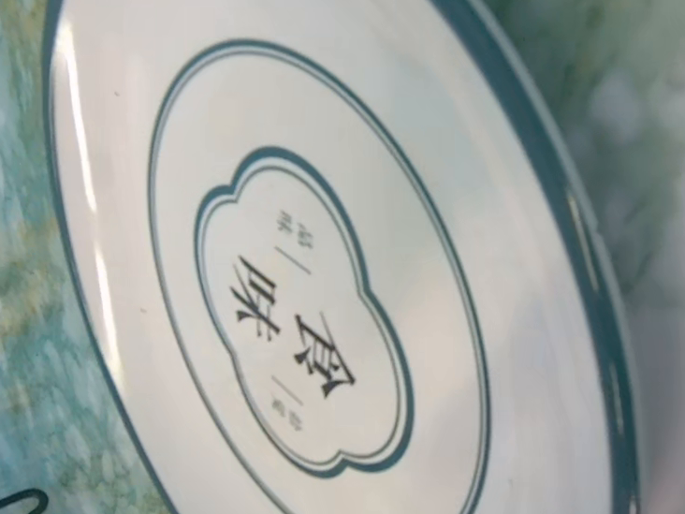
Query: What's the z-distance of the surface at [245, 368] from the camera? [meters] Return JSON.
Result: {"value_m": 0.17}
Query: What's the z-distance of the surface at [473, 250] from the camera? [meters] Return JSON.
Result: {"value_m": 0.10}
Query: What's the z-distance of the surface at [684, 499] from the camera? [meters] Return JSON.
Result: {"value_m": 0.09}
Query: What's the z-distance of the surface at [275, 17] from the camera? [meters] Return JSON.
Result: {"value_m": 0.12}
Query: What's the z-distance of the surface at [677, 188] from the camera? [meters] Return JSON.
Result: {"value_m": 0.08}
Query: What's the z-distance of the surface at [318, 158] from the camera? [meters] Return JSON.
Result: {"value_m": 0.13}
